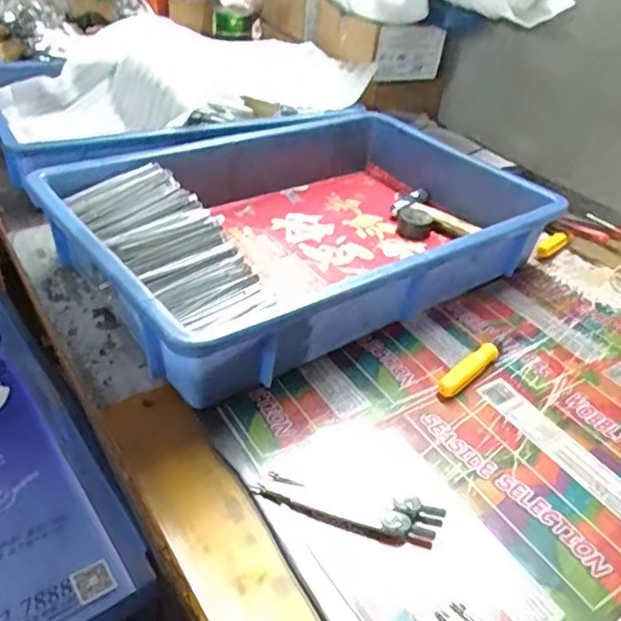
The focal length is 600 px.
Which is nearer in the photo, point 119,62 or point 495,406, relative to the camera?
point 495,406

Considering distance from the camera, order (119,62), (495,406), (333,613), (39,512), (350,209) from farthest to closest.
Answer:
(119,62) → (350,209) → (39,512) → (495,406) → (333,613)

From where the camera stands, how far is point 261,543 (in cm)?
34.4

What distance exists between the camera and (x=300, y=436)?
0.416 meters

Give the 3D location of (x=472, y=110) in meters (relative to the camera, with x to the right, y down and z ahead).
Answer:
(0.229, -0.282, 0.842)

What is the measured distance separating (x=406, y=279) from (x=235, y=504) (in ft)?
0.707

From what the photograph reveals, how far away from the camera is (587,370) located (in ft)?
1.653

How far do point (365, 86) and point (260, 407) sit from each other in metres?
0.502

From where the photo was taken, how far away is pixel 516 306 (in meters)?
0.568

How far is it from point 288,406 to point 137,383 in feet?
0.370

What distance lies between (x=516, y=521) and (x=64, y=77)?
726 mm

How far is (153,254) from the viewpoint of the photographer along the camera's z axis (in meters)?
0.477

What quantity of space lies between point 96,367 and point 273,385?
135 millimetres

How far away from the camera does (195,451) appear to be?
0.392m

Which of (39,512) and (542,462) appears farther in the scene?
(39,512)

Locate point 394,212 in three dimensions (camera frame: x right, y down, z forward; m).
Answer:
(0.096, -0.112, 0.677)

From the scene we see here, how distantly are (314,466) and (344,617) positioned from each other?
9.9cm

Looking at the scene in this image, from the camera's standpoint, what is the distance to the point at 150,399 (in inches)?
16.78

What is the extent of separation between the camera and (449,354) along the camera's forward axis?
1.642 ft

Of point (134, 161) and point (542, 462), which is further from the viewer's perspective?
point (134, 161)

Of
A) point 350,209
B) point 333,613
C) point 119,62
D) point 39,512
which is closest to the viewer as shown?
point 333,613

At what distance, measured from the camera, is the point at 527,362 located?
19.89 inches

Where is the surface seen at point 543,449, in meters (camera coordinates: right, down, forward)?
(0.167, 0.100, 0.427)
